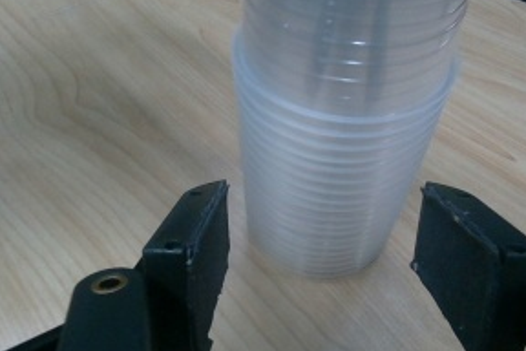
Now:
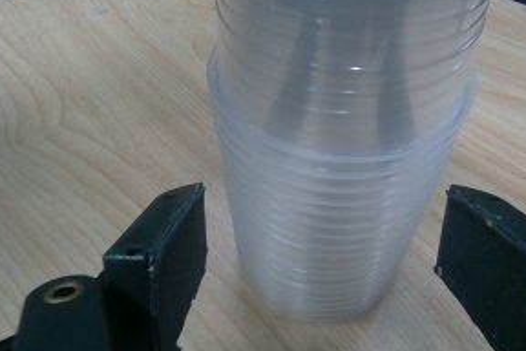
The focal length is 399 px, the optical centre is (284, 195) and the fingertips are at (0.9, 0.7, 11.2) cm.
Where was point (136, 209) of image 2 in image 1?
[152, 180]
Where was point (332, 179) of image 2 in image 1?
[337, 138]
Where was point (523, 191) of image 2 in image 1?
[504, 168]
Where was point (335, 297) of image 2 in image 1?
[334, 253]
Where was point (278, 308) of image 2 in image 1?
[282, 265]
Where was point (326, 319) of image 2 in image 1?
[325, 275]
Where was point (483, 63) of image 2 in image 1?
[471, 51]
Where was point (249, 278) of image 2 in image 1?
[256, 239]
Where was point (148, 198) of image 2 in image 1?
[163, 171]
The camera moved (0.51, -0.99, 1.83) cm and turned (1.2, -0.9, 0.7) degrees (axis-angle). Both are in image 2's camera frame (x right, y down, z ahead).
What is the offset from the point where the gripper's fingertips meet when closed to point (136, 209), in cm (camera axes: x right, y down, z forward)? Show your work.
Match in image 1: (152, 180)
Lens distortion: small
With the camera's turn undone = (152, 180) rotated by (-1.2, 0.9, -0.7) degrees = (159, 190)
Shift in x = 159 − 136 = 23 px
Pixels from centre = 159 − 284 = -125 px
Depth = (focal length × move right − pixels from centre × move ahead) / shift = (399 × 0.51 − (-125) × 1.83) / 23 = (203.49 − (-228.75)) / 23 = 432.24 / 23 = 18.8 cm
Right of the camera = (x − centre x) × depth / focal length = (136 − 284) × 18.8 / 399 = -7.0 cm
Down from the camera = (y − centre y) × depth / focal length = (209 − 195) × 18.8 / 399 = 0.7 cm
From the fingertips = (right, down, depth) − fingertips = (-7.0, 0.7, 18.8) − (0.9, 0.7, 11.2) = (-7.9, 0.0, 7.6) cm
Would closing now pinch that exact spot? no
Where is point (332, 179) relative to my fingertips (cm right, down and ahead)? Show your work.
Match in image 1: (337, 138)
Lens distortion: small
With the camera's turn undone = (337, 138) rotated by (-1.2, 0.9, -0.7) degrees = (343, 146)
Shift in y = 146 − 179 = -33 px
Pixels from centre = 146 − 195 = -49 px
Depth = (focal length × move down − pixels from centre × move ahead) / shift = (399 × (-0.99) − (-49) × 1.83) / (-33) = (-395.01 − (-89.67)) / (-33) = -305.34 / (-33) = 9.3 cm
Right of the camera = (x − centre x) × depth / focal length = (332 − 284) × 9.3 / 399 = 1.1 cm
Down from the camera = (y − centre y) × depth / focal length = (179 − 195) × 9.3 / 399 = -0.4 cm
From the fingertips = (right, down, depth) − fingertips = (1.1, -0.4, 9.3) − (0.9, 0.7, 11.2) = (0.2, -1.1, -1.9) cm
Would closing now pinch that exact spot? maybe
